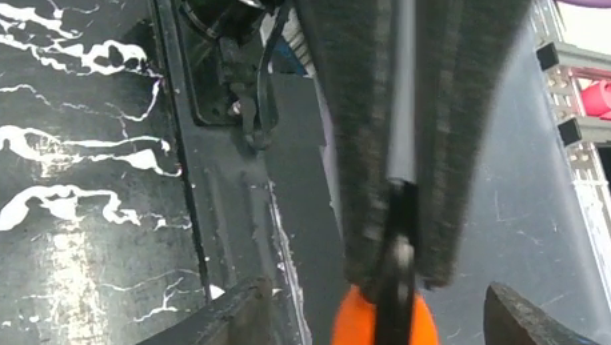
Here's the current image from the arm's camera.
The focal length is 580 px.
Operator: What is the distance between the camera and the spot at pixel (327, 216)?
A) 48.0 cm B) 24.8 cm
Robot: A
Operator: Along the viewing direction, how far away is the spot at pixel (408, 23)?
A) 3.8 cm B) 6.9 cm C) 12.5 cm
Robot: B
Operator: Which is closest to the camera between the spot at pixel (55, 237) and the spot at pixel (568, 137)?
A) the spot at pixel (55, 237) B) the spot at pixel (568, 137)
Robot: A
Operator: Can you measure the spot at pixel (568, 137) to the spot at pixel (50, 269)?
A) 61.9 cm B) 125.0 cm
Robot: A
